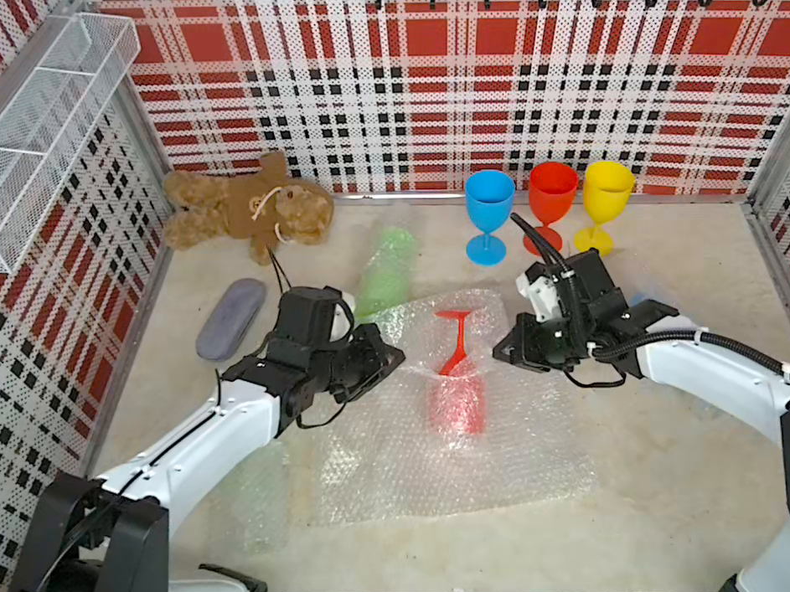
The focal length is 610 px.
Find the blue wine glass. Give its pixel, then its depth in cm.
(486, 249), 114.6 cm
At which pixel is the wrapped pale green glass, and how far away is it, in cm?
(259, 493), 78.7 cm
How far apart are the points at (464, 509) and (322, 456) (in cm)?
20.9
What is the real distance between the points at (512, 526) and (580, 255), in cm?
39.2
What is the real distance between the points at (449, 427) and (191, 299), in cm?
54.1
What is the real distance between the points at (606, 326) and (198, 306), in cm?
73.2
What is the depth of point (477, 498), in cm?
84.6
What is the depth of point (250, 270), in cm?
113.6
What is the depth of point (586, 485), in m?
0.834
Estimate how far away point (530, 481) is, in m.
0.848
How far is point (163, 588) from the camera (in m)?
0.448
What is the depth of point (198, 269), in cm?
112.5
